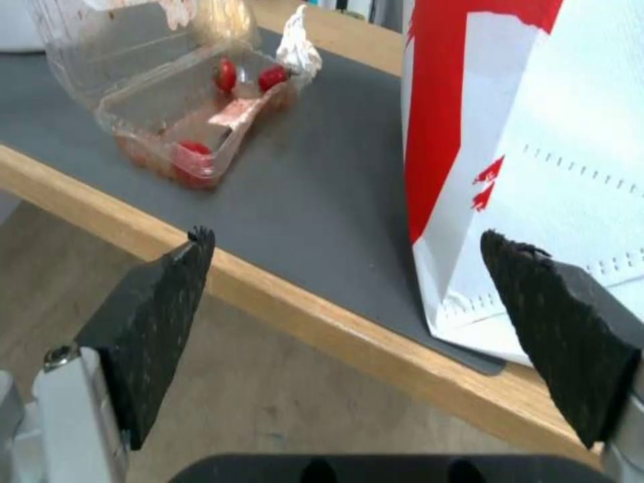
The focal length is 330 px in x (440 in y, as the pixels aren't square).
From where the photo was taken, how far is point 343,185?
296 millimetres

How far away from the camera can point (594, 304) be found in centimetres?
8.1

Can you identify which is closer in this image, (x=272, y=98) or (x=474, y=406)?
(x=474, y=406)

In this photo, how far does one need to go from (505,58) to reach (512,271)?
0.085 meters

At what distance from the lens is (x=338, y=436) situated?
0.907 meters

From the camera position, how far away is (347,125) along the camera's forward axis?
0.374 metres

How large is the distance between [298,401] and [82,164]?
80.5cm

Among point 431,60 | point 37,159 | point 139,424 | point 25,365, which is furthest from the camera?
point 25,365

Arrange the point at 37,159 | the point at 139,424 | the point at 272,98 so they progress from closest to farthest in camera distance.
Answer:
the point at 139,424 → the point at 37,159 → the point at 272,98

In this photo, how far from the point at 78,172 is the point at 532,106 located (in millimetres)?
300

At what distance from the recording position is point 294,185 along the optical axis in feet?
0.929

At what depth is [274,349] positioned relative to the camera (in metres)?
1.030

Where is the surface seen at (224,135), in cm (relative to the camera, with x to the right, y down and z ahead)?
(-8.7, -7.0, 28.9)

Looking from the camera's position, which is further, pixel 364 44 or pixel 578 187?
pixel 364 44

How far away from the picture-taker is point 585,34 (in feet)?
0.438

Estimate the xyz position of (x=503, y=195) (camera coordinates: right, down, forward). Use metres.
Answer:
(0.091, -0.017, 0.164)

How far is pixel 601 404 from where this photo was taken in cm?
7.6

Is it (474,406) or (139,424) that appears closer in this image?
(139,424)

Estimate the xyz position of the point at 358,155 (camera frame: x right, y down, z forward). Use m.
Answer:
(0.037, -0.064, 0.335)

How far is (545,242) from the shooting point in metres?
0.165

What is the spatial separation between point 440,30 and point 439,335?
13.2 centimetres

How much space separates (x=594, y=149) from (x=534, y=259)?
0.083m

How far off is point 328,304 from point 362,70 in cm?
36.9
